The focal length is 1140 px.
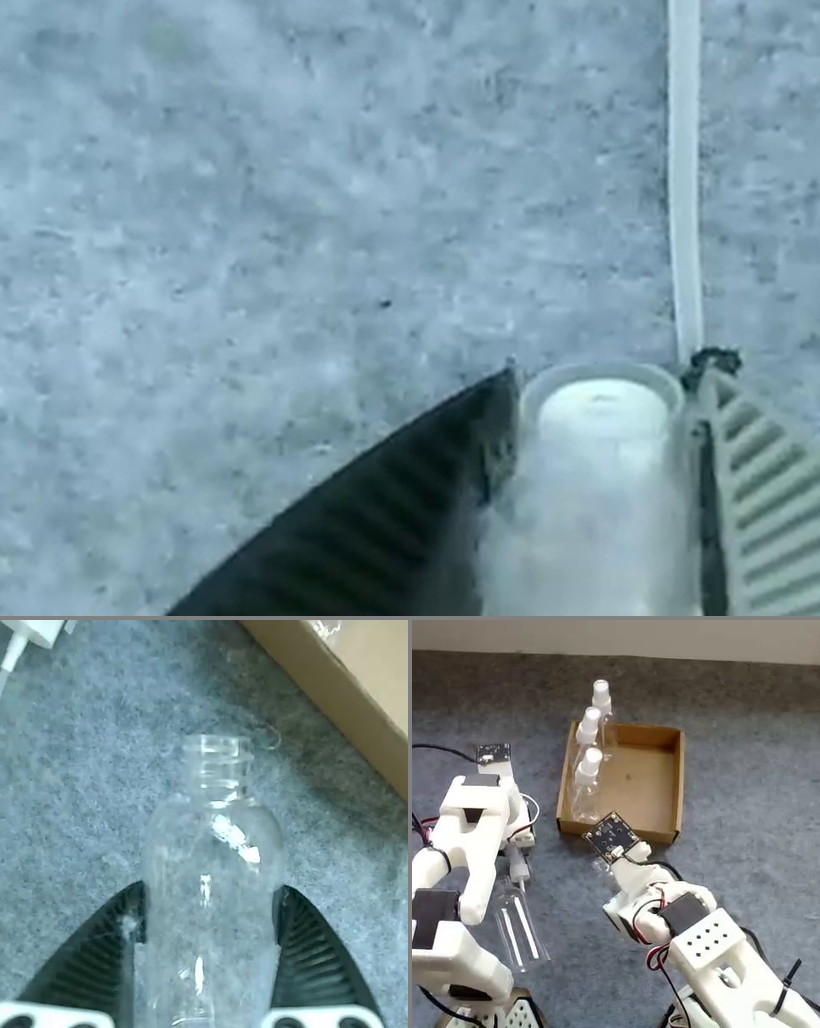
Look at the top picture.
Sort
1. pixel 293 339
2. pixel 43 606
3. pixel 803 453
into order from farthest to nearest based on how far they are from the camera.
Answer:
pixel 43 606
pixel 293 339
pixel 803 453

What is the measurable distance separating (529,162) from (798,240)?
0.096ft

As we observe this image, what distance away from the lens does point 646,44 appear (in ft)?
0.357

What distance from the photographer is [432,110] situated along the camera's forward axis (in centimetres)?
11.6

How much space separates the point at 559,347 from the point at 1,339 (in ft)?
0.208

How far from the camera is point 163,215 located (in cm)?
12.6

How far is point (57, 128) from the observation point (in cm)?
12.4

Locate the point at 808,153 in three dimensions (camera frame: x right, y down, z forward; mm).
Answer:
(40, -15, 111)

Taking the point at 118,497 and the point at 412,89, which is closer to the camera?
the point at 412,89

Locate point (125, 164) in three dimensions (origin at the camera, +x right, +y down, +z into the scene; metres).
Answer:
(-0.030, -0.015, 0.124)

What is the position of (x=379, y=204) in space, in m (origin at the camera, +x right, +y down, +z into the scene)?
(-0.003, -0.011, 0.121)

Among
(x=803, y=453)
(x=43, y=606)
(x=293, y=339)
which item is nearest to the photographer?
(x=803, y=453)

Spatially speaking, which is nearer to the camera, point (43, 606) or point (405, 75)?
point (405, 75)

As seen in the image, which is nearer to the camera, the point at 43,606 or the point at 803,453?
the point at 803,453

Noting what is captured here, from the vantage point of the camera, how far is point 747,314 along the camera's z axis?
0.394ft

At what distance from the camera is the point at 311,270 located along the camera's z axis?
12.7 cm

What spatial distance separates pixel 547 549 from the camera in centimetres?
13.0

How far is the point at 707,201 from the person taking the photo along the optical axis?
115 mm

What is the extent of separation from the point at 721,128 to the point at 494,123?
0.023 meters

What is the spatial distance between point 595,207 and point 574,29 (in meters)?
0.019

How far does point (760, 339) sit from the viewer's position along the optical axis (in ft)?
0.398
